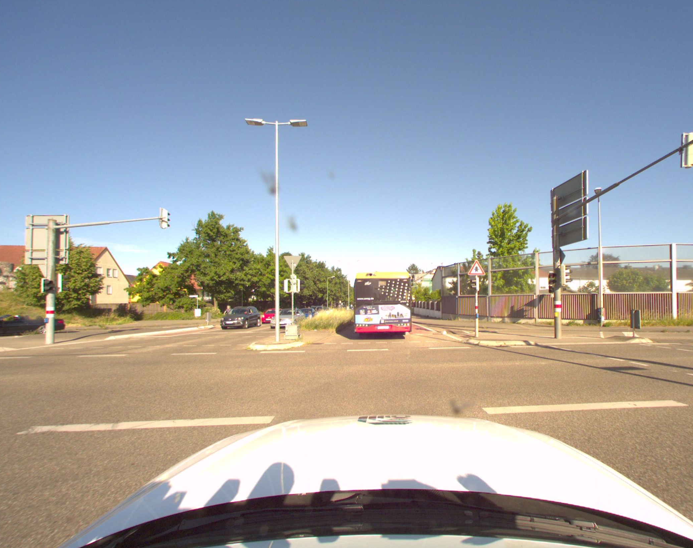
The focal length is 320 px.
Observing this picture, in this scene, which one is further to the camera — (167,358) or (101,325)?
(101,325)

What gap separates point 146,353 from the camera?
12332mm

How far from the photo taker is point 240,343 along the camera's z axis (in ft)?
49.8

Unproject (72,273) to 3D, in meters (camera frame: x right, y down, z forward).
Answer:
(-22.17, 0.10, 29.04)

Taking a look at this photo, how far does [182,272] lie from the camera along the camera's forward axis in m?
42.2

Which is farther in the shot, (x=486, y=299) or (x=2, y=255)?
(x=2, y=255)

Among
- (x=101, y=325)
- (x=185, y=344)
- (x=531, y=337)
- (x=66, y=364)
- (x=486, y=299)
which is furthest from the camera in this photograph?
(x=101, y=325)

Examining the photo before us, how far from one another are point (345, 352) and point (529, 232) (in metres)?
24.4

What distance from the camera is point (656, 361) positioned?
24.3 ft

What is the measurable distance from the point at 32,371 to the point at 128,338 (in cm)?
1089

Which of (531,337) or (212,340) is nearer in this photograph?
(531,337)

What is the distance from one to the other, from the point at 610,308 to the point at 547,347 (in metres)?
13.6

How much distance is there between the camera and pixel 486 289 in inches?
1043

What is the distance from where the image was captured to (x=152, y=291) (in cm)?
4663

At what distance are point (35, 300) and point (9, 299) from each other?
3.53 meters

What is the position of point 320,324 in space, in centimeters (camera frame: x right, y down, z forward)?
(-146, 304, 1974)

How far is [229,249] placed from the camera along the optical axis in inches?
1719

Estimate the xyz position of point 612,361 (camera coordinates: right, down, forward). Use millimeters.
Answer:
(6902, 2234, 7543)

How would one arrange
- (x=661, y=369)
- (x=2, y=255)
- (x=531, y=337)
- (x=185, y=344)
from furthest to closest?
(x=2, y=255)
(x=185, y=344)
(x=531, y=337)
(x=661, y=369)

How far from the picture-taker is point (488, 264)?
26.2 meters

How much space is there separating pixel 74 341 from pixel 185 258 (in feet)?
83.9

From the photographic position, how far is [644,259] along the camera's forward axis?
1912cm

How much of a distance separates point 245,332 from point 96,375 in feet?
49.3
